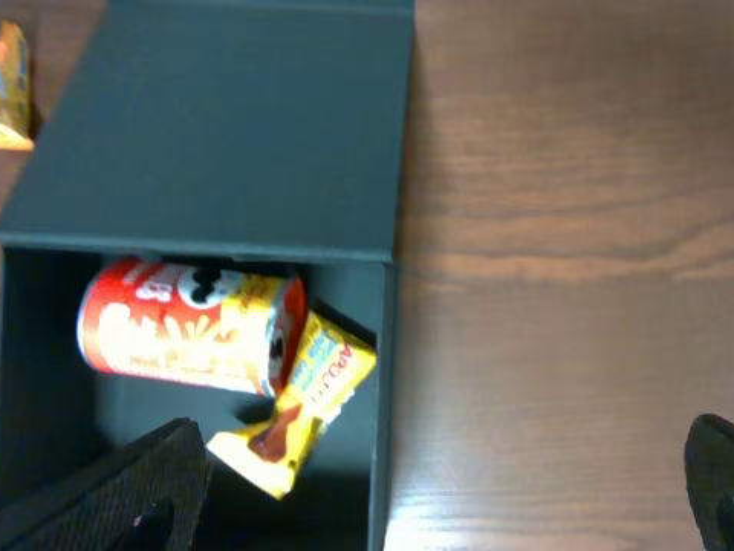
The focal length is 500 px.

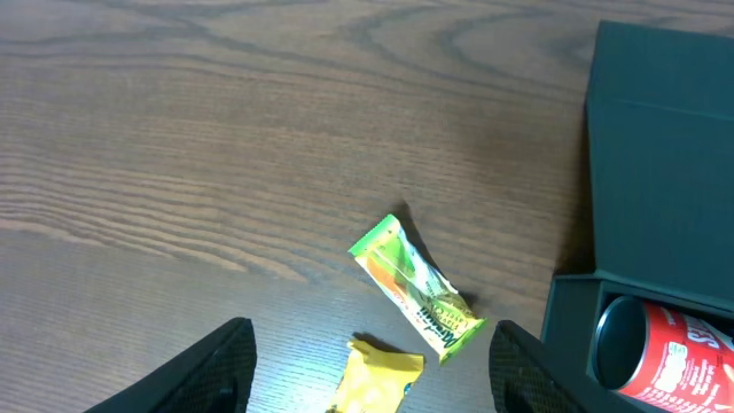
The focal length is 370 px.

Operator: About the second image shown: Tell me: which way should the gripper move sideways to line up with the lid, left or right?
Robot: Right
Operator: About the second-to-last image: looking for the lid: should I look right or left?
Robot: Left
